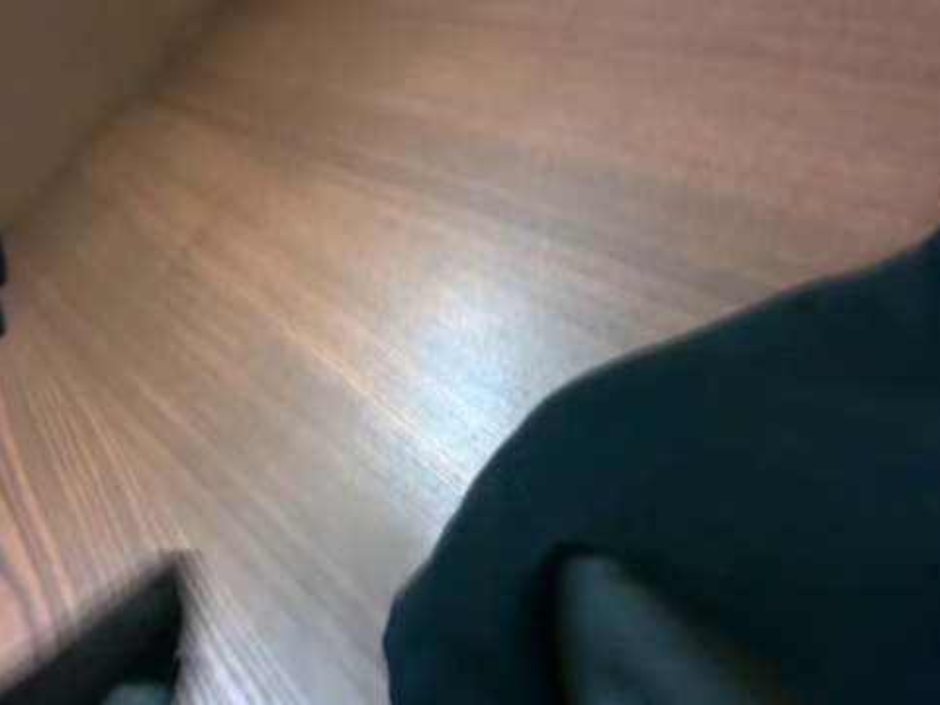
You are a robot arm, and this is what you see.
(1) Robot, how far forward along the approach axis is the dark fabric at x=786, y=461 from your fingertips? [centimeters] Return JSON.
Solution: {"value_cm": 13.5}
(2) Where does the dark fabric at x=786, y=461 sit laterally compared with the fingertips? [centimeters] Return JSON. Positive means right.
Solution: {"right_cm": 15.0}
